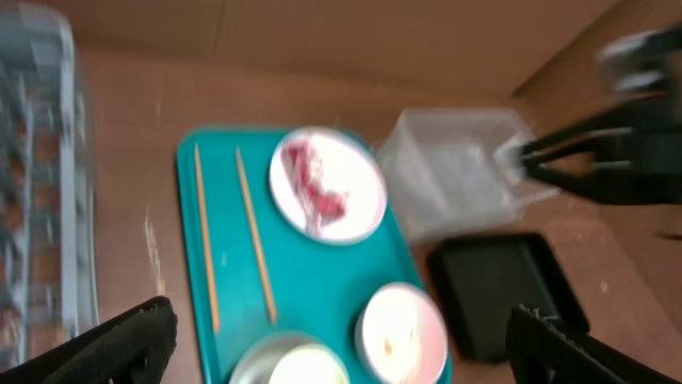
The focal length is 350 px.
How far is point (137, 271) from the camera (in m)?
0.372
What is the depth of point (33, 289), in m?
0.318
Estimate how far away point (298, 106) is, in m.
0.600
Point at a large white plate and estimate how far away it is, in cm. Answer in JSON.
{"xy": [352, 176], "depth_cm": 55.6}
